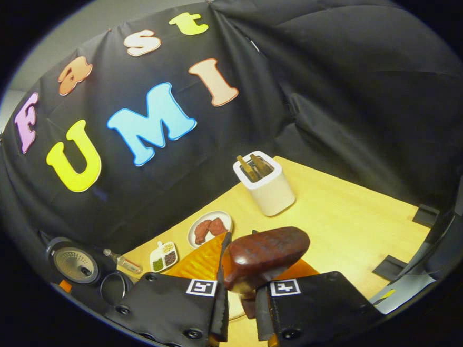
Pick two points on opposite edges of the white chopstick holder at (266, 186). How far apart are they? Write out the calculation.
Real size ≈ 12.1 cm
Edges: (248, 192), (282, 169)
Size in the image = √((282 - 248)² + (192 - 169)²) = 41 px
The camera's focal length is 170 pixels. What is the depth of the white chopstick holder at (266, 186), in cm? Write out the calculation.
Distance = focal length · real size / size in the image = 170 · 12.1 / 41 = 50.2 cm
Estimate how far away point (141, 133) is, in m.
0.65
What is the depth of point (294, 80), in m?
0.75
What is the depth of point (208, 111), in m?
0.77
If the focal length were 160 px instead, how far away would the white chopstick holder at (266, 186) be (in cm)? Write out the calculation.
Distance = focal length · real size / size in the image = 160 · 12.1 / 41 = 47.2 cm
